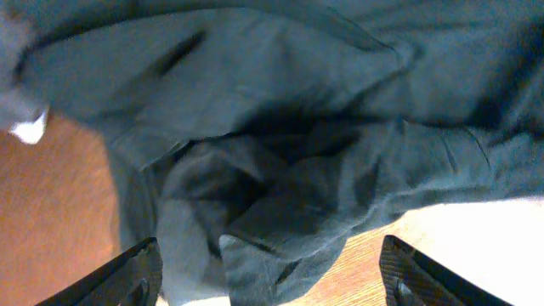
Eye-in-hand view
where's the dark cloth at x=291, y=130 from the tool tip, lateral vertical and depth
(in centimetres) No need to be exact.
=> Right 1 cm, up 1 cm, forward 9 cm.
